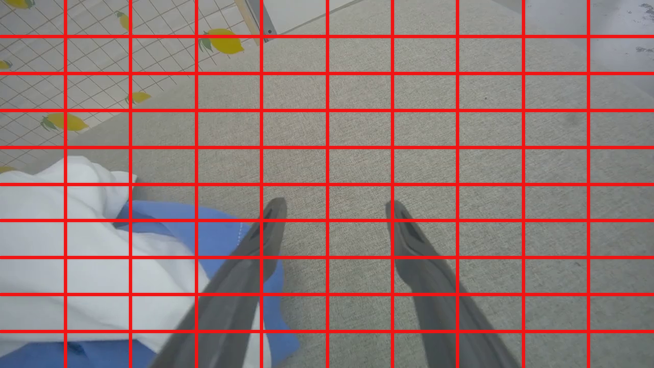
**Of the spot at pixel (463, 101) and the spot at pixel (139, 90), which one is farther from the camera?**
spot at pixel (139, 90)

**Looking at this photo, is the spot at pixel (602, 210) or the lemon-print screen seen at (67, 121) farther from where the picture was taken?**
lemon-print screen seen at (67, 121)

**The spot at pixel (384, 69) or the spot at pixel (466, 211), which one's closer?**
spot at pixel (466, 211)

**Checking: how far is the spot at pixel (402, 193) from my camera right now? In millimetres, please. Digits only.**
173

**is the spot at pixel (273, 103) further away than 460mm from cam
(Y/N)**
N

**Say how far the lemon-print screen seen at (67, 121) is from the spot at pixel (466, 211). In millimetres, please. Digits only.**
1106

